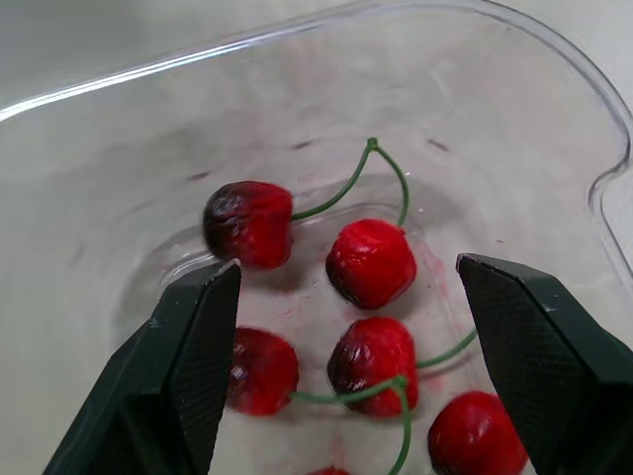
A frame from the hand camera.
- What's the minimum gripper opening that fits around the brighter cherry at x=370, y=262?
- 3.0 cm wide.
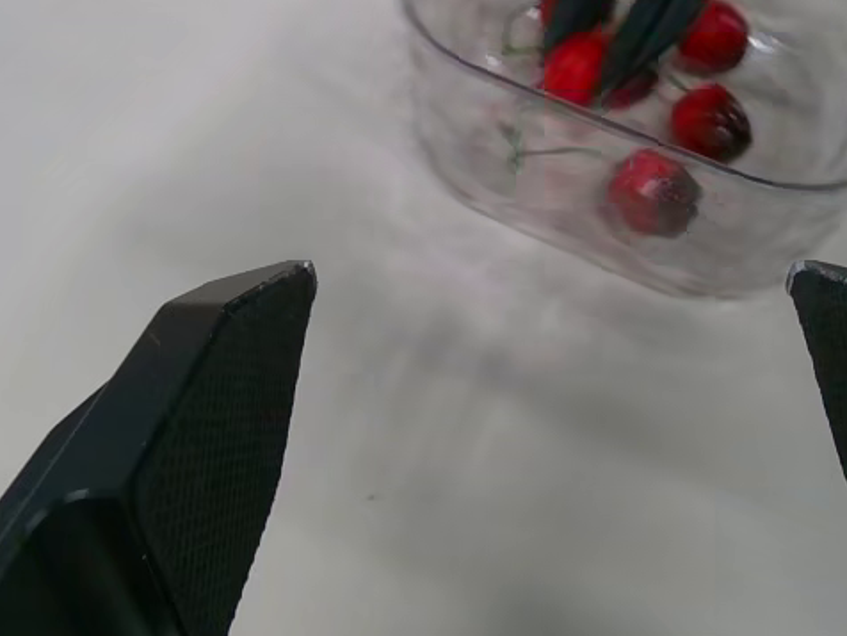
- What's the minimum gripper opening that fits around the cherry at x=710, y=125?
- 2.8 cm wide.
